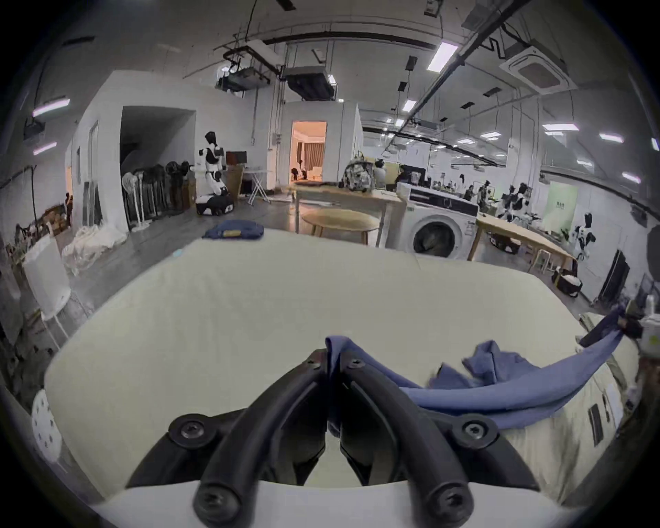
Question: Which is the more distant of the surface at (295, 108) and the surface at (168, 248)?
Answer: the surface at (295, 108)

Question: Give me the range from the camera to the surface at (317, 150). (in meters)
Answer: about 5.77 m

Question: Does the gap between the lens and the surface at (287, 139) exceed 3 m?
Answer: yep

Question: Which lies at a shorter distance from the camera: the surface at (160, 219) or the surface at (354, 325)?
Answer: the surface at (354, 325)

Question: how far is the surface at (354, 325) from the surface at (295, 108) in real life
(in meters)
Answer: about 6.88 m

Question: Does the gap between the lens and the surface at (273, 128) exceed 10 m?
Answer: nope

